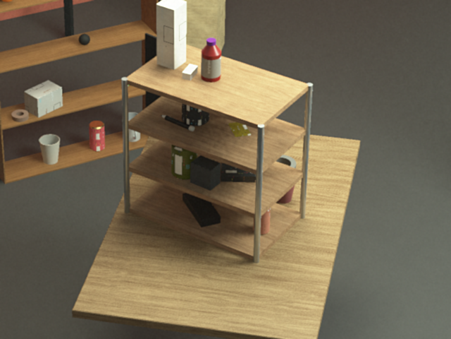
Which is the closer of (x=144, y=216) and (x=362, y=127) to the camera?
(x=144, y=216)

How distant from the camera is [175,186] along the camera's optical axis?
195.35 inches

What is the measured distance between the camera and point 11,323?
5.703 metres

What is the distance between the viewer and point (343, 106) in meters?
7.061

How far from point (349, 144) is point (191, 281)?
98.9 centimetres

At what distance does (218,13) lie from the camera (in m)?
7.249

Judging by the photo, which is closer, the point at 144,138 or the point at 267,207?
the point at 267,207

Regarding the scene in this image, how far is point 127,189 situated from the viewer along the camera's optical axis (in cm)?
508.2

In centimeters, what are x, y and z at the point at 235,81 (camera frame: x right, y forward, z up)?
(3.0, 486.0, 27.8)

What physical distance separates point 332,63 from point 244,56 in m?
0.426

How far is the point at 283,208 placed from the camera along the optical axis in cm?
514.3

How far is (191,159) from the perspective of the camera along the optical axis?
4937 mm

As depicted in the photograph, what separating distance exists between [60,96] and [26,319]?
1.133 m

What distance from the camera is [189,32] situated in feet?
23.997

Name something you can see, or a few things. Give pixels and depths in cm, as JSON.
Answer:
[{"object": "bottle", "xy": [211, 61], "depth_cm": 481.1}, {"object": "box", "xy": [235, 174], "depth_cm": 496.7}]

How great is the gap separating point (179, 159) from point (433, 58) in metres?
2.823

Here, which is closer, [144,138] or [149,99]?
[149,99]

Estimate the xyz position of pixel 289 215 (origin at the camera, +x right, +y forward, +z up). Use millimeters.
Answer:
(213, 5109, -154)
